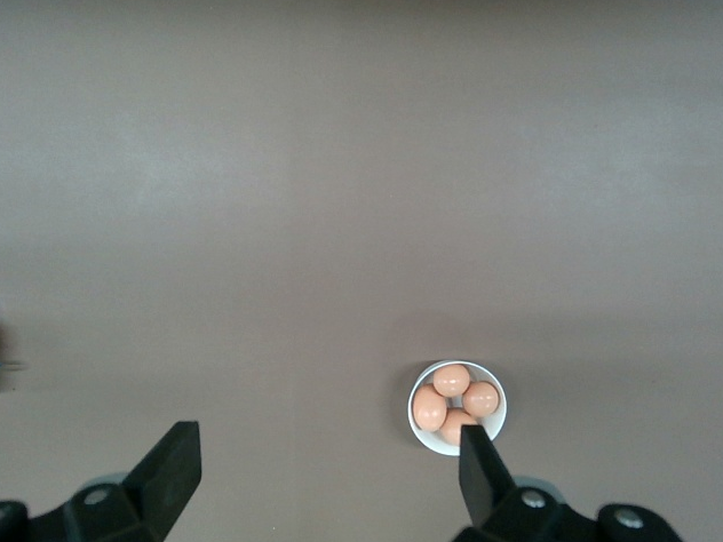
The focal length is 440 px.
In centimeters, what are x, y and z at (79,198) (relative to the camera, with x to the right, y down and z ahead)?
(-35.3, -9.1, 55.1)

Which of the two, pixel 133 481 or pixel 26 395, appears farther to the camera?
pixel 26 395

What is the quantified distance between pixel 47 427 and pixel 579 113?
0.792 meters

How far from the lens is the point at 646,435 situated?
0.578 meters

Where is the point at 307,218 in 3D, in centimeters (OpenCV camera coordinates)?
(-6.8, -6.5, 55.2)

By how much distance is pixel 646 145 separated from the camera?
54.2 cm

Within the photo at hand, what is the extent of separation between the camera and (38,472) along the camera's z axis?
23.04 inches

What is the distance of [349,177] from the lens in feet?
1.795

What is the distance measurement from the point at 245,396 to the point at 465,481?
1.584 feet

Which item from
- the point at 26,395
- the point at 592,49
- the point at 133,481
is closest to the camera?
the point at 133,481

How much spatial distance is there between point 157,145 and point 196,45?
13.0 centimetres

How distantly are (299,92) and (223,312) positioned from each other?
0.290 m

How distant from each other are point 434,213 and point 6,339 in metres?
0.573

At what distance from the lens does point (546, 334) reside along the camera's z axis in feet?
1.856

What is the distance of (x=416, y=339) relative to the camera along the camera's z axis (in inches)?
22.32

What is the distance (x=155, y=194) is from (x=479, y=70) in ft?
1.403

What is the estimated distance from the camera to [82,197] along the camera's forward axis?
550 millimetres

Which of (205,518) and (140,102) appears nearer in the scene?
(140,102)

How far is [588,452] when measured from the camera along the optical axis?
22.86 inches

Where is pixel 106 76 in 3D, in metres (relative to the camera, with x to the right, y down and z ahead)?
(-0.310, -0.238, 0.536)

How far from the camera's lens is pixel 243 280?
56.0 cm

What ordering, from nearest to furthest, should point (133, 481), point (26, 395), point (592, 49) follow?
point (133, 481)
point (592, 49)
point (26, 395)
